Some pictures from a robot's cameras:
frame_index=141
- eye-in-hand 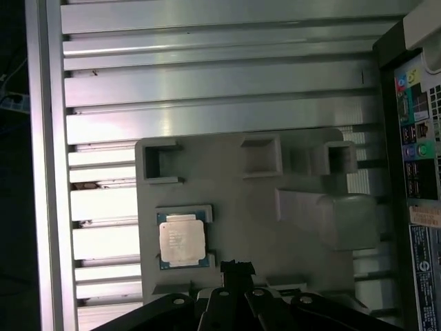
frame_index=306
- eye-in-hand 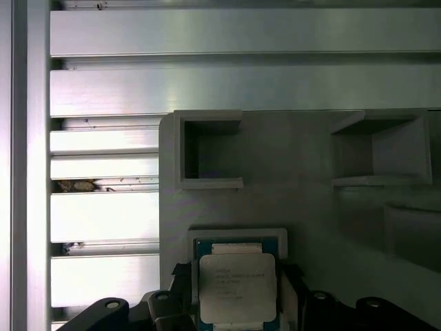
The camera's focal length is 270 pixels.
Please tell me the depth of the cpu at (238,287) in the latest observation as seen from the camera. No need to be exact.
144 mm

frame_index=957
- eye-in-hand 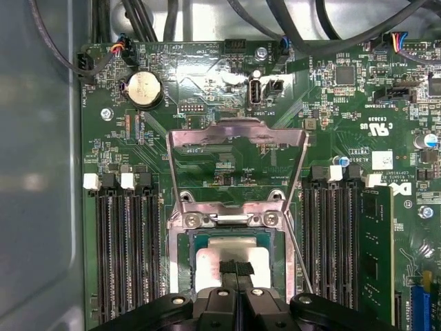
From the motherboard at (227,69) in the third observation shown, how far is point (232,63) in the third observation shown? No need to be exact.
5 mm

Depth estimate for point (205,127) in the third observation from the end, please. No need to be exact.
286 mm

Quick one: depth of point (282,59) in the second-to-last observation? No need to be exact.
181 mm

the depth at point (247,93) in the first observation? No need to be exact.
290 mm

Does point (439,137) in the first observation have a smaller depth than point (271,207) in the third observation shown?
No

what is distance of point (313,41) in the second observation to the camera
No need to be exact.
180 mm

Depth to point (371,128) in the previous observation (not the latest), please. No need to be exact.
156 mm

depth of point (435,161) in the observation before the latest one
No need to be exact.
172 mm

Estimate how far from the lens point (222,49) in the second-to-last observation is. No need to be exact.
178 mm

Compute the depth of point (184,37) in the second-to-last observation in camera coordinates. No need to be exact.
178 mm

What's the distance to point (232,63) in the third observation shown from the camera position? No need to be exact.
170 mm

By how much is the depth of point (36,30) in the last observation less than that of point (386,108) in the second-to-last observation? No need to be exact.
46 mm

